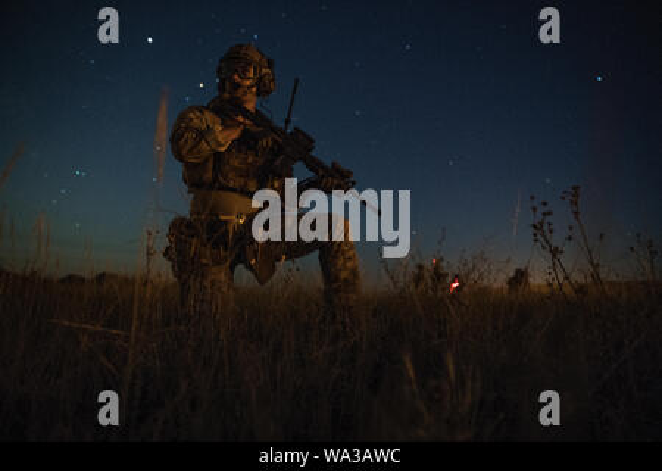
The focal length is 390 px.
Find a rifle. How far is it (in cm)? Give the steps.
Location: (293, 147)
Endpoints: (224, 103), (349, 189)
Size in the image = √((349 − 224)² + (189 − 103)²) = 152 px
Physical size ≈ 68.1 cm
Distance from the camera = focal length × physical size ÷ size in the image = 390 × 68.1 ÷ 152 = 174.7 cm
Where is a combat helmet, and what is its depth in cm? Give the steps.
Location: (252, 61)
Endpoints: (222, 56), (274, 78)
Size in the image = √((274 − 222)² + (78 − 56)²) = 56 px
Physical size ≈ 24.6 cm
Distance from the camera = focal length × physical size ÷ size in the image = 390 × 24.6 ÷ 56 = 171.3 cm
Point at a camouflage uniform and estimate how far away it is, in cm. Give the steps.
Location: (225, 222)
Endpoints: (175, 121), (334, 309)
Size in the image = √((334 − 175)² + (309 − 121)²) = 246 px
Physical size ≈ 97.7 cm
Distance from the camera = focal length × physical size ÷ size in the image = 390 × 97.7 ÷ 246 = 154.9 cm
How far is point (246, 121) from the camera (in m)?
1.669
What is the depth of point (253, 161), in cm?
169.1
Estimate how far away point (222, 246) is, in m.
1.522
